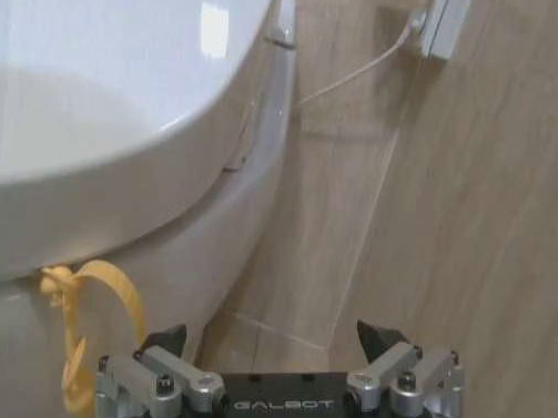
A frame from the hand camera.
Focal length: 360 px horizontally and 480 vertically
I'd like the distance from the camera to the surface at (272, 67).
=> Approx. 570 millimeters
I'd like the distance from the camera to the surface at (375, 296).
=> Approx. 640 millimeters
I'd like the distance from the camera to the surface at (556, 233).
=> Approx. 302 millimeters
